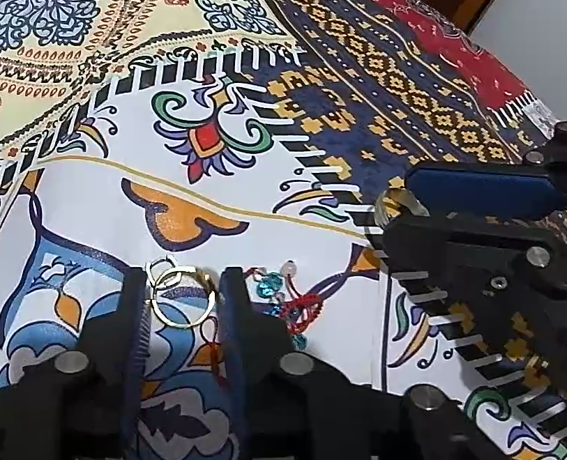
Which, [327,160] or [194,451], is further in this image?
[327,160]

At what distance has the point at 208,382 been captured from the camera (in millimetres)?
112

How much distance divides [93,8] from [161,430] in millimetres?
199

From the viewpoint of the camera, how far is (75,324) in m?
0.107

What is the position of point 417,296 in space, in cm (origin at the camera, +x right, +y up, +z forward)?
(4.6, -2.3, 14.0)

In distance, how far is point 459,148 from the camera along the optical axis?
204 millimetres

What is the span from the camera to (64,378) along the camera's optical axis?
0.231ft

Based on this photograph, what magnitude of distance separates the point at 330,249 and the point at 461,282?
0.045 m

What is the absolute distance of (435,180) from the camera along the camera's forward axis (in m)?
0.140

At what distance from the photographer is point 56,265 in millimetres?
114

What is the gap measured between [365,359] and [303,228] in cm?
4.8

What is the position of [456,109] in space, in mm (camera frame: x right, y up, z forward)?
(101, 63, 223)

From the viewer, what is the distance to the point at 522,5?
0.910 m

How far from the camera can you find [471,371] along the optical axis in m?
0.126

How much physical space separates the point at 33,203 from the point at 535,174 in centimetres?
16.9

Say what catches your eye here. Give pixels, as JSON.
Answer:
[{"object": "gold ring", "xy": [182, 307]}]

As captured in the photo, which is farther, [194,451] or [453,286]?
[453,286]
